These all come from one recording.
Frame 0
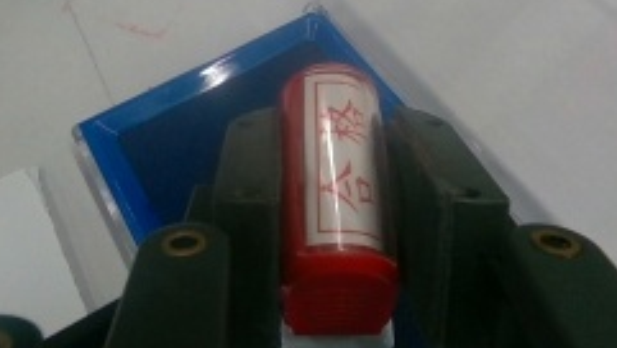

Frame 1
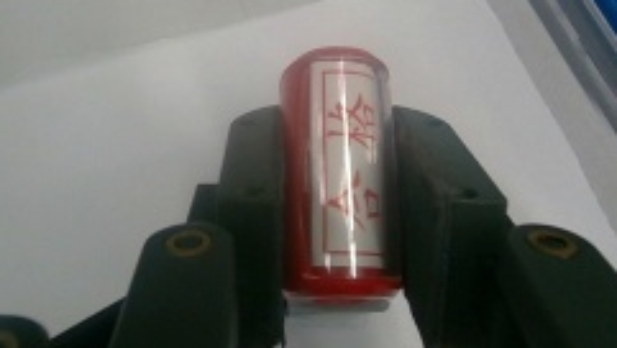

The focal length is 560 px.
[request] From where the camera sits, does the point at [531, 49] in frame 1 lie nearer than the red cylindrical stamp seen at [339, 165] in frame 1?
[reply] no
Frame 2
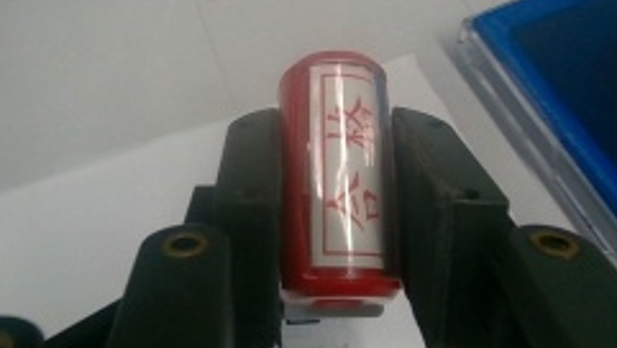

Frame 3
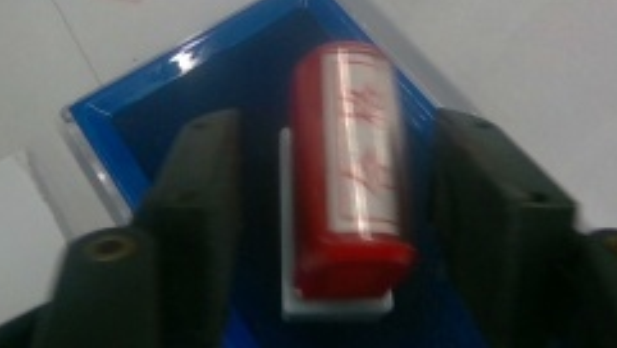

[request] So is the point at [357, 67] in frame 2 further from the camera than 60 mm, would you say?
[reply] yes
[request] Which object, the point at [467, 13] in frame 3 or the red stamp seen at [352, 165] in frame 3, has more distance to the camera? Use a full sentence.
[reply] Measured from the camera, the farther of the point at [467, 13] in frame 3 and the red stamp seen at [352, 165] in frame 3 is the point at [467, 13] in frame 3.
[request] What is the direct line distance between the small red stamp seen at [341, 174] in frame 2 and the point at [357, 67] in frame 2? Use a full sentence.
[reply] Measured point to point, the small red stamp seen at [341, 174] in frame 2 and the point at [357, 67] in frame 2 are 22 mm apart.
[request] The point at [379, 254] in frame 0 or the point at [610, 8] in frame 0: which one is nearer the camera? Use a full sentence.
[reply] Between the point at [379, 254] in frame 0 and the point at [610, 8] in frame 0, the lens is nearest to the point at [379, 254] in frame 0.
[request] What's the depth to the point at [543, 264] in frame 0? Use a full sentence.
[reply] From the look of it, the point at [543, 264] in frame 0 is 68 mm from the camera.
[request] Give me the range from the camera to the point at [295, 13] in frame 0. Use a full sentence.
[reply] The image puts the point at [295, 13] in frame 0 at a depth of 198 mm.
